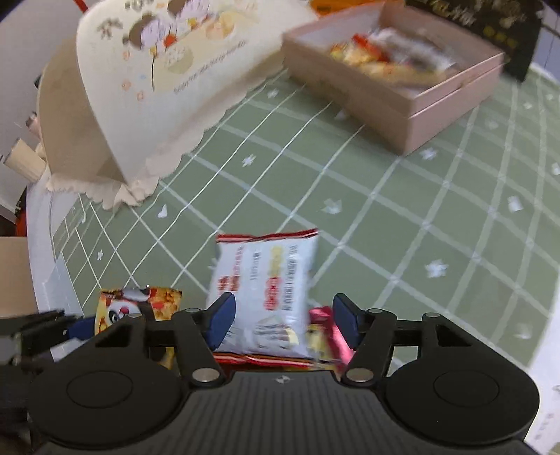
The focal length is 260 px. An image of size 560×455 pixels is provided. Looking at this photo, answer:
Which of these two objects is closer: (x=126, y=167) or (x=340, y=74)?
(x=340, y=74)

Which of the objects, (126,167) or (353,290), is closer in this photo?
(353,290)

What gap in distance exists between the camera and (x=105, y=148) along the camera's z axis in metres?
0.374

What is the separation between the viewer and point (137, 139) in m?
0.276

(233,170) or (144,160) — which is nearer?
(233,170)

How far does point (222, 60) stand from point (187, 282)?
0.278 meters

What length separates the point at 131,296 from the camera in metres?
0.175

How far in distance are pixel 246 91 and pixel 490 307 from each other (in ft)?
1.208

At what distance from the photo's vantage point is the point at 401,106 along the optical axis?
0.176 meters

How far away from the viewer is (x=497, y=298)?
0.150m

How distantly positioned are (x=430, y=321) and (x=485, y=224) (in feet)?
0.520

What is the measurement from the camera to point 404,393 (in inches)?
1.85

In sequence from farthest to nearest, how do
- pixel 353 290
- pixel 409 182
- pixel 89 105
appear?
pixel 89 105, pixel 409 182, pixel 353 290

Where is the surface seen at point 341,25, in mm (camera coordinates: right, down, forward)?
(82, -294, 268)

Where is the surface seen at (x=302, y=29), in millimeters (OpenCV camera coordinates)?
(25, -262, 252)

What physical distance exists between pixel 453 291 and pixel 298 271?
0.122m

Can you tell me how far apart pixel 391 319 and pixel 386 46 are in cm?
32.9

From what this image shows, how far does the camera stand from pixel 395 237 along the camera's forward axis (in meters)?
0.194

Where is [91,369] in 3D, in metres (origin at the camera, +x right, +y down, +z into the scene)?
(-0.050, 0.034, 0.047)

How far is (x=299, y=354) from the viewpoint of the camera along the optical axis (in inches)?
6.22

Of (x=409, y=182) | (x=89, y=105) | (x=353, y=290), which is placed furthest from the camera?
(x=89, y=105)

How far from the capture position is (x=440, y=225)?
18.6 cm

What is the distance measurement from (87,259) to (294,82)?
366 millimetres
